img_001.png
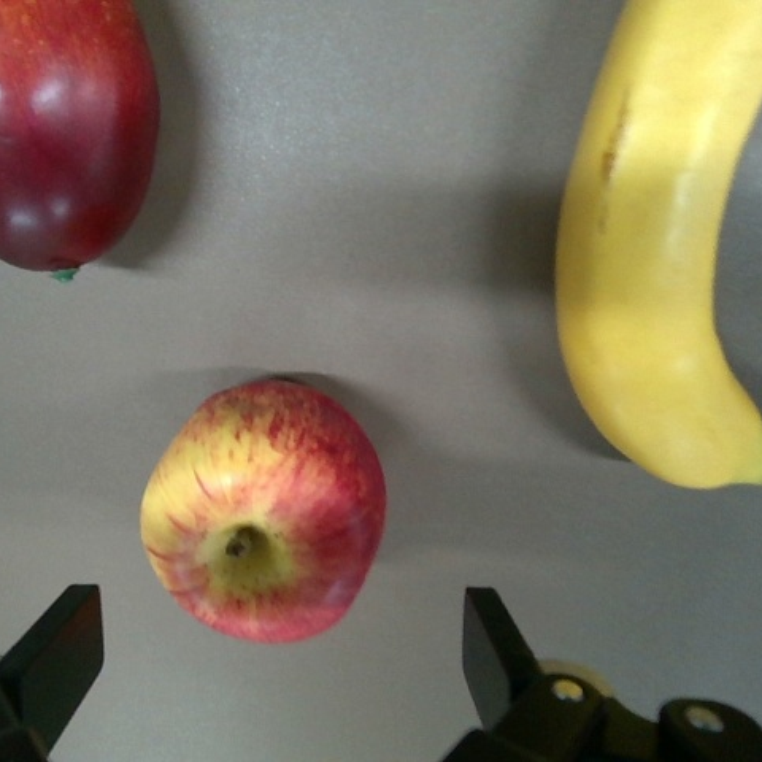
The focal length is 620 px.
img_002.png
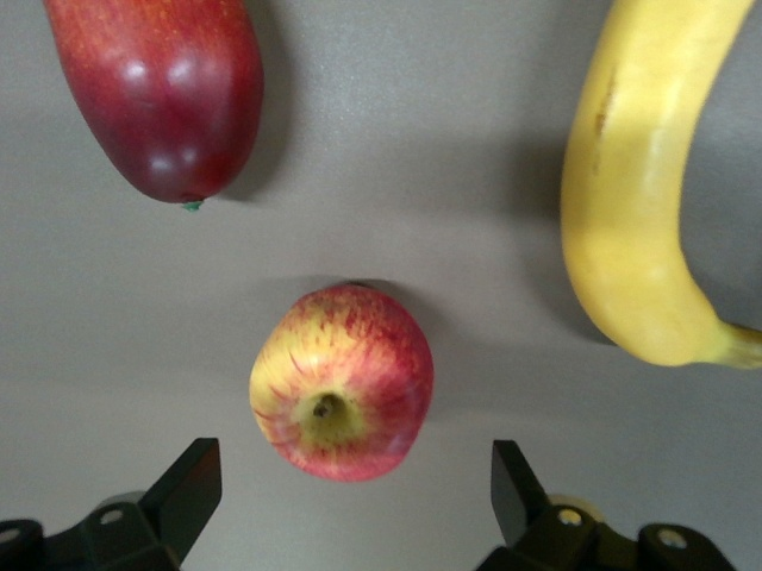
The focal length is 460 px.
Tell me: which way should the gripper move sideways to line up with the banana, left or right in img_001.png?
Right
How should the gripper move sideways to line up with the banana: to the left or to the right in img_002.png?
Right
